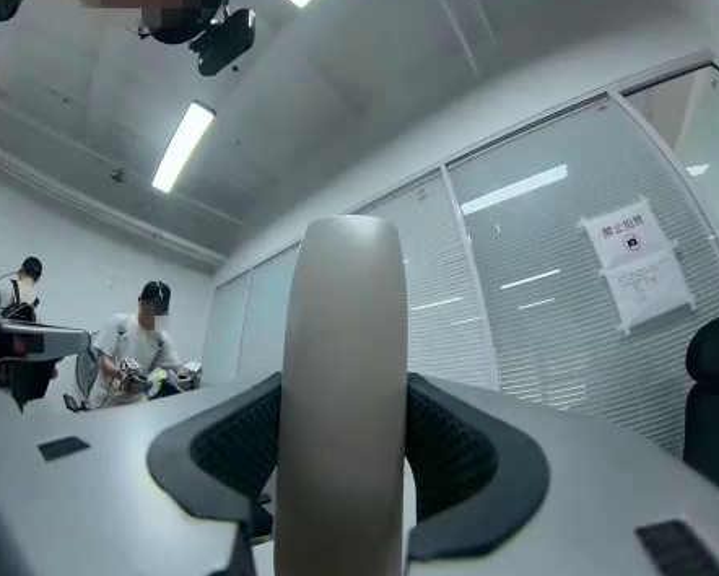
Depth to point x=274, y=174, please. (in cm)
Looks like 270.6 cm.
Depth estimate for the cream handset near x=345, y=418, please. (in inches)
It's about 3.2 in away.
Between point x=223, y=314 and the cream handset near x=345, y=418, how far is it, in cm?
Close to 309.5 cm.
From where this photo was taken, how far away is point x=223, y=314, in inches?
Roughly 106.7 in.
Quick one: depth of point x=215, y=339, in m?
About 2.696 m from the camera.
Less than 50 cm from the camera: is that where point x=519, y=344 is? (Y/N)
N.
